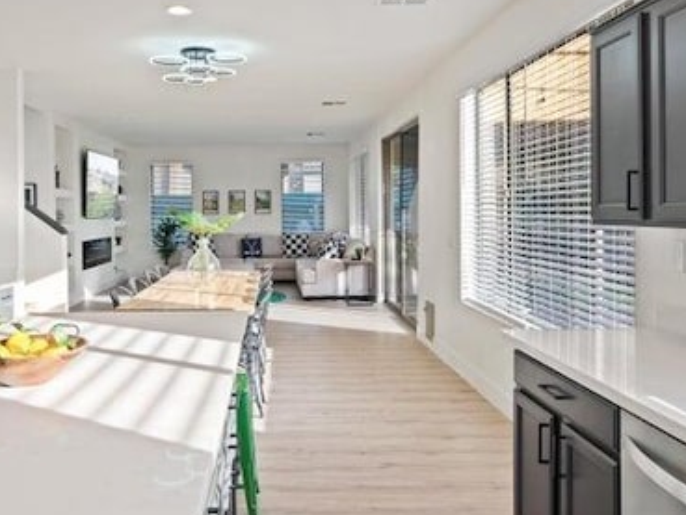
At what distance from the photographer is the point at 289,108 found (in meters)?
8.69

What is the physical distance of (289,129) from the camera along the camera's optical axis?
10764 millimetres

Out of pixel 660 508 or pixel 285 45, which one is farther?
pixel 285 45

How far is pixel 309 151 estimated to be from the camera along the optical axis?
43.8 ft

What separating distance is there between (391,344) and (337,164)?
6846mm

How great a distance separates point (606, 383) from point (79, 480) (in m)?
1.39

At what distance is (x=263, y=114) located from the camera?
9.17 metres

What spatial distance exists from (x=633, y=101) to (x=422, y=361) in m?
4.17

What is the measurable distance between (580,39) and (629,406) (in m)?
2.42

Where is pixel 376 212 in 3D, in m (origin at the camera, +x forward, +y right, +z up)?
(10.30, 0.47, 0.65)

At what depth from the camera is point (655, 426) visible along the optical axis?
176 cm

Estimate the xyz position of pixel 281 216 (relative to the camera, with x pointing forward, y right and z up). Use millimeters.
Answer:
(13361, -1185, 783)

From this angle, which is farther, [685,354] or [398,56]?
[398,56]

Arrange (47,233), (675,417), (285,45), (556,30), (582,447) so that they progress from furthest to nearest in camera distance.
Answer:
(47,233) → (285,45) → (556,30) → (582,447) → (675,417)

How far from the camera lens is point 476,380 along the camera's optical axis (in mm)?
5406

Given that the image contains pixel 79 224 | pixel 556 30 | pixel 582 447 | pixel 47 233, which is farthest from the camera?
pixel 79 224

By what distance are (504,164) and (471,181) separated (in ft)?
2.48

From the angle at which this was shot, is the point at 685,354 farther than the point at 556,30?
No

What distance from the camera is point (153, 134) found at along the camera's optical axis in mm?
11215

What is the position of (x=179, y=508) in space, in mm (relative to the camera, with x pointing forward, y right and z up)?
(1077, -253, -386)

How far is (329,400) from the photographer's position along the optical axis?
502cm

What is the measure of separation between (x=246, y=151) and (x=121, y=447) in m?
12.2

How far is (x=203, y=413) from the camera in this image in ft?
5.22
